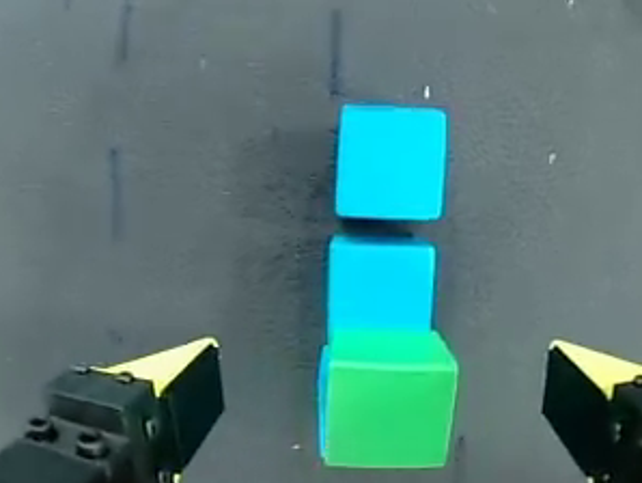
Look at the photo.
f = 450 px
Question: Any idea how wide the blue cube near (391, 162) is?
Answer: ~0.030 m

Question: How far is the blue cube near (391, 162) from me, looking through this camera?
Answer: ~0.127 m

Question: Estimate the camera's range to the green cube near (386, 382).
Answer: ~0.098 m

